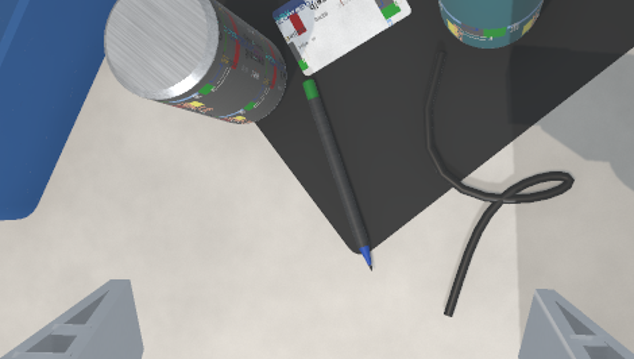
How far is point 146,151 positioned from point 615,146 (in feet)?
1.07

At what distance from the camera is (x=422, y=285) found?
400 millimetres

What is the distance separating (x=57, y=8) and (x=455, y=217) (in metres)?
0.29

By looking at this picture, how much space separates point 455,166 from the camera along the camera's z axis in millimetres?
396

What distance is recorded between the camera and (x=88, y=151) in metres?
0.47

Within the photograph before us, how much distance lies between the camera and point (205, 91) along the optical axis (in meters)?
0.33

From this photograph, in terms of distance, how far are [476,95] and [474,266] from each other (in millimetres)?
113

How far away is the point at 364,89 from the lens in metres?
0.41

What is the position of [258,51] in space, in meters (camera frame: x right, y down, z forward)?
(-0.035, -0.078, 0.371)

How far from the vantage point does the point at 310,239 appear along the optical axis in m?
0.42

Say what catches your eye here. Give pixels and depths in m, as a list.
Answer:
- pen (337,170): 0.409 m
- card (341,12): 0.418 m

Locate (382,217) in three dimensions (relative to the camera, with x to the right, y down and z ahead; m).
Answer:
(0.045, 0.026, 0.408)

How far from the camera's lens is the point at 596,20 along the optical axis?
1.230 ft

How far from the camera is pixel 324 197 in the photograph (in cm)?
41.9
